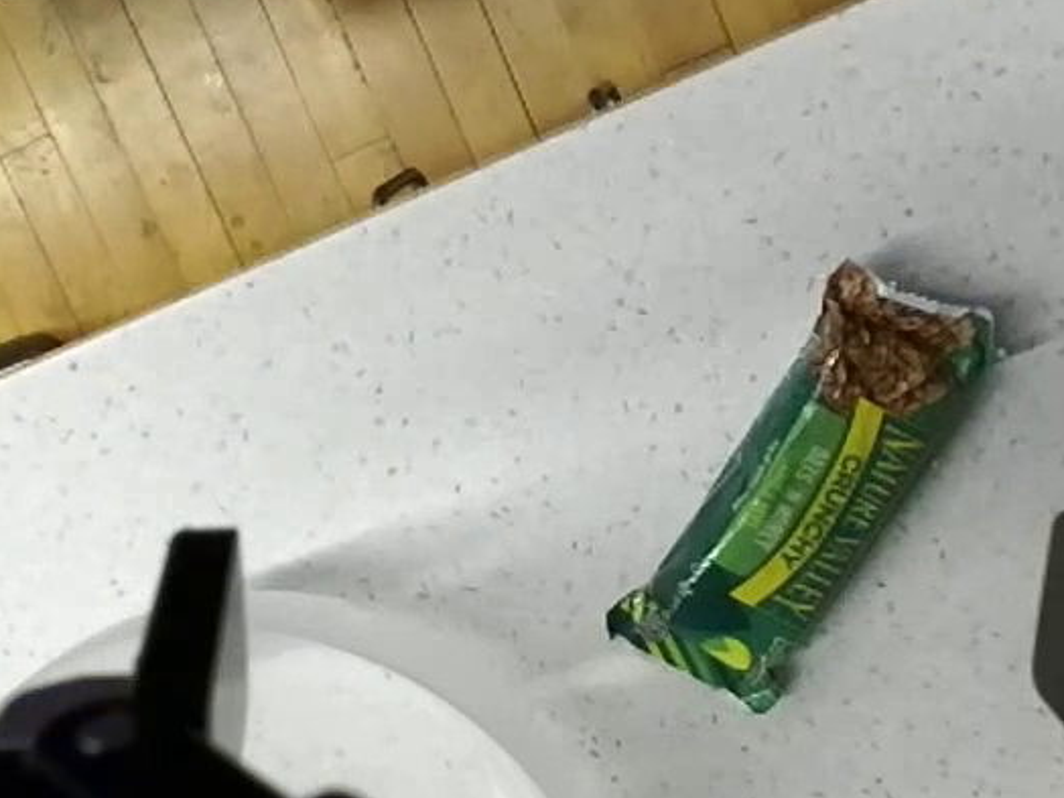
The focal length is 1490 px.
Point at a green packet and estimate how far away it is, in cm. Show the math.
Location: (870, 405)
Endpoints: (684, 670), (928, 301)
Span in pixels = √((928 − 684)² + (670 − 301)²) = 442 px
True span ≈ 12.5 cm
Distance = focal length × true span / span in pixels = 1490 × 12.5 / 442 = 42.1 cm
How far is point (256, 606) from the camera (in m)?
0.471
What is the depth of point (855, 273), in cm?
40.3
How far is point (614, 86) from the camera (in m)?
1.379
